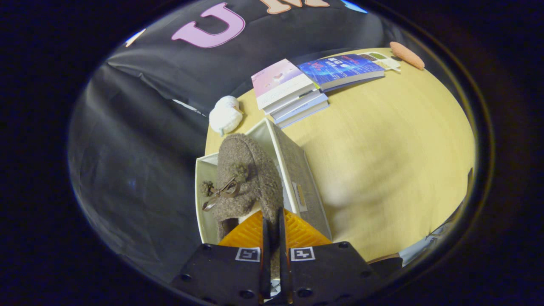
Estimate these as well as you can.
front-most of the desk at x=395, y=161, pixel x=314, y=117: The desk at x=395, y=161
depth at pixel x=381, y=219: 19.7 cm
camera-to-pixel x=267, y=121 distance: 19.1 cm
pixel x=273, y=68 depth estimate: 39.5 cm
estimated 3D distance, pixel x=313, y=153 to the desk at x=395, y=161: 20.1 cm
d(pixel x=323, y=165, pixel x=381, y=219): 19.7 cm
